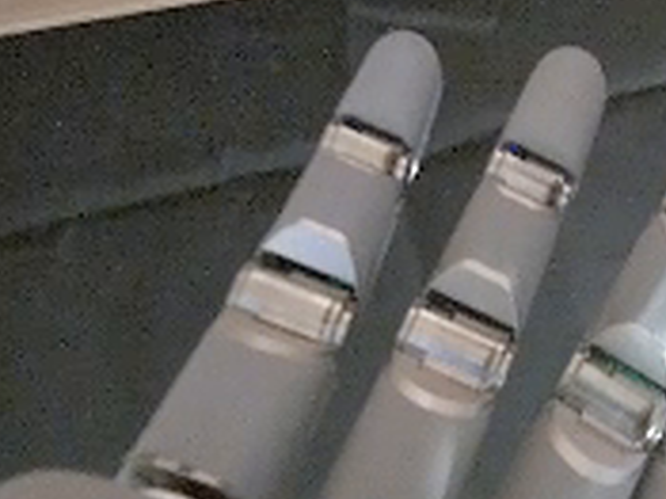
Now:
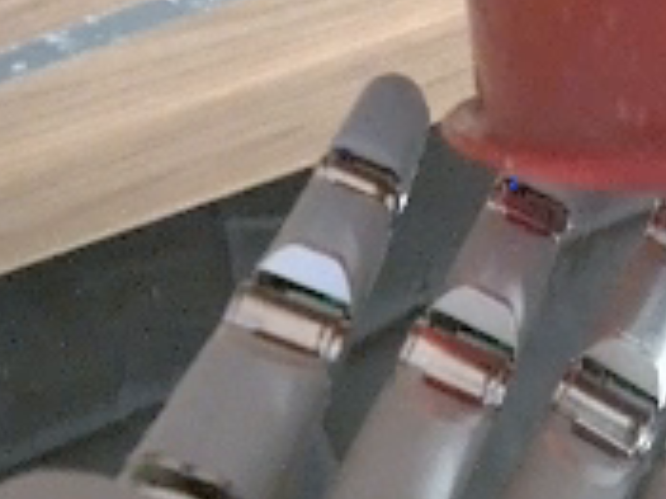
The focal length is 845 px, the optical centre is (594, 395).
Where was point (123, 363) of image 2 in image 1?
[234, 125]
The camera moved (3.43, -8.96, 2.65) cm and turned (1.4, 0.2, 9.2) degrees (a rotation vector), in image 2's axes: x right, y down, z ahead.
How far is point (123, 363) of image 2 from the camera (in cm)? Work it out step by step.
Same point in image 1: (234, 125)
Lens distortion: small, but non-square pixels can throw off triangulation
Estimated depth ≈ 51.9 cm
